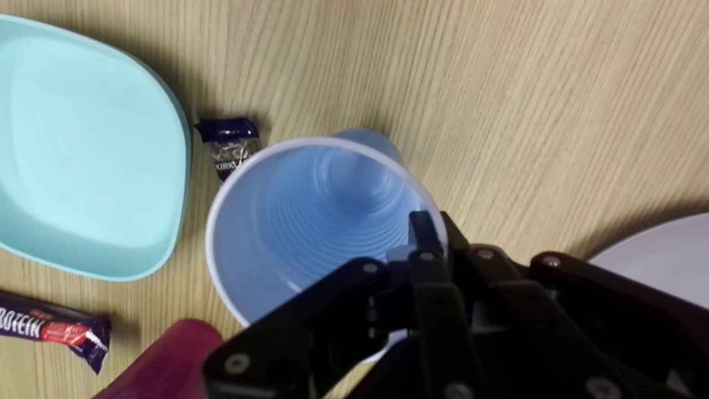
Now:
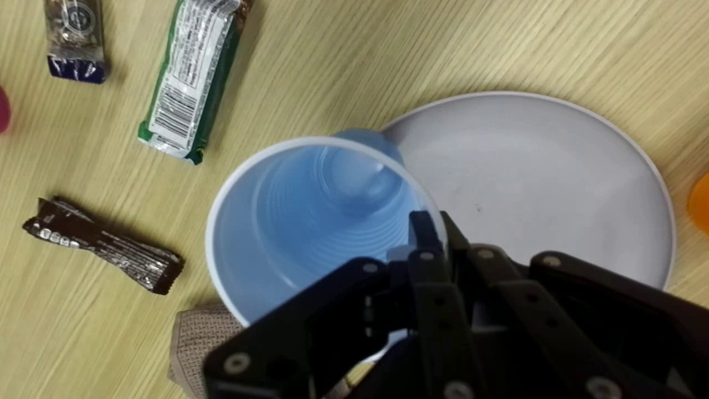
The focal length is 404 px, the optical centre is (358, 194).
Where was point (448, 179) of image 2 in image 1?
hidden
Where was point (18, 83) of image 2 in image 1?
[228, 321]
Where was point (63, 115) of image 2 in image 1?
hidden
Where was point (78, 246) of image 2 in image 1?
out of view
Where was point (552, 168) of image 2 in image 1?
out of view
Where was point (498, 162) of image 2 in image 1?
[688, 269]
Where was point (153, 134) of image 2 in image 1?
hidden
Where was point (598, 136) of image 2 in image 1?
out of view
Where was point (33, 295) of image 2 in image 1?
out of view
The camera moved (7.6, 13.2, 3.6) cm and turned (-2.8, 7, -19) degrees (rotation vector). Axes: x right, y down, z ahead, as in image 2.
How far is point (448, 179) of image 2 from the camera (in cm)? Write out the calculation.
Same point in image 1: hidden, so can't triangulate
Depth by eye: about 29.9 cm
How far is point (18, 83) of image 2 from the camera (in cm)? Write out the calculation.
Same point in image 1: (228, 321)
Lens distortion: small
Without the rotation = (228, 321) rotated by (2.8, -7, 19) degrees = (140, 247)
Shift in y = 247 - 83 = 164 px
Pixels from centre = 247 - 194 = 53 px
Depth = (focal length * move down - pixels from centre * move ahead) / shift = (404 * 13.2 - 53 * 3.6) / 164 = (5332.8 - 190.8) / 164 = 5142 / 164 = 31.4 cm
